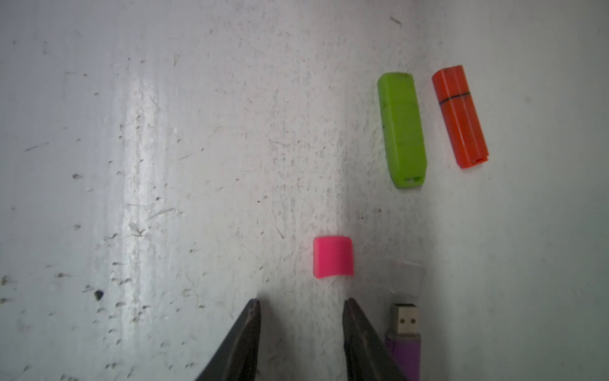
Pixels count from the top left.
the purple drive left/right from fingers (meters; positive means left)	-0.049
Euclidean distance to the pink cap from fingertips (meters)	0.026
